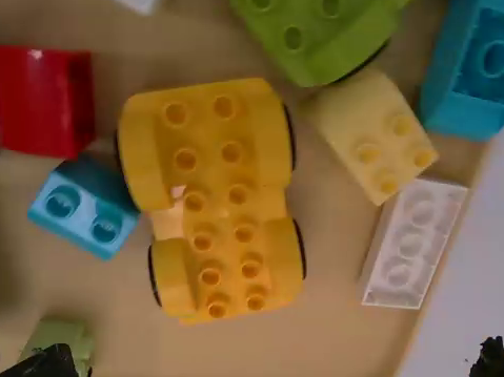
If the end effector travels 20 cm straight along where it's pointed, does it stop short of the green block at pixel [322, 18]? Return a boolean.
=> False
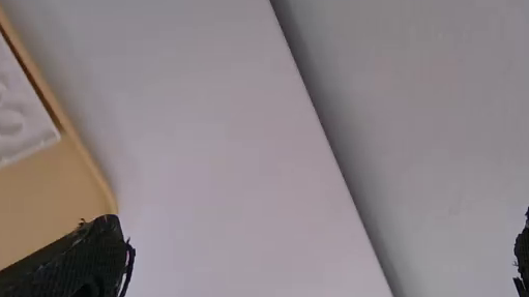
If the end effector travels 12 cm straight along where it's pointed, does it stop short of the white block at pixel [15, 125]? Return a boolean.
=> False
